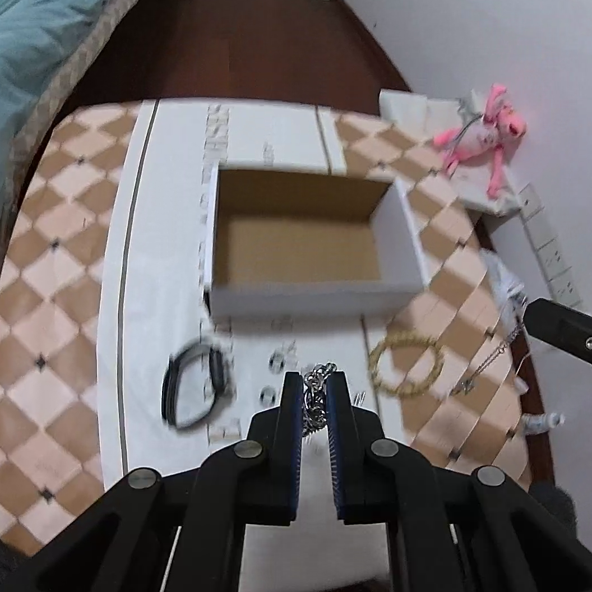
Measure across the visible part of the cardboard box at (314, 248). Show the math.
True size ≈ 13.4 cm
Opposite edges: (314, 173), (315, 316)
Size in pixels = √((315 - 314)² + (316 - 173)²) = 143 px
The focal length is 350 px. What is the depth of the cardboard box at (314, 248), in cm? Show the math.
Distance from the camera = focal length · true size / size in pixels = 350 · 13.4 / 143 = 32.8 cm
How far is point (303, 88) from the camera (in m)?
1.189
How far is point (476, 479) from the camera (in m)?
0.066
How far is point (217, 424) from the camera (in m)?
0.261
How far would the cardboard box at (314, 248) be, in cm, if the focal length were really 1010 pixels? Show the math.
Distance from the camera = focal length · true size / size in pixels = 1010 · 13.4 / 143 = 94.6 cm
